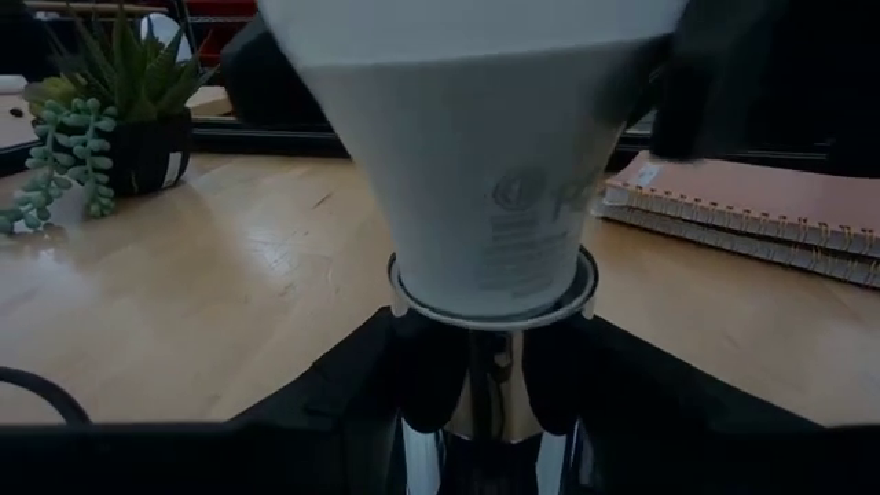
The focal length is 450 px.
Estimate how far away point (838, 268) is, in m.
0.230
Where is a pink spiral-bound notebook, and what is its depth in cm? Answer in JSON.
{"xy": [807, 208], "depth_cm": 24.9}
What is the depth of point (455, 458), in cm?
9.5
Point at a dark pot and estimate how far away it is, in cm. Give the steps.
Position in the image: (151, 145)
Opposite edges: (113, 163), (189, 147)
Size in pixels = sqrt((189 - 113)^2 + (163 - 147)^2) = 78 px
Real size ≈ 5.6 cm
Depth = focal length * real size / size in pixels = 450 * 5.6 / 78 = 32.3 cm
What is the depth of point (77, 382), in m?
0.165
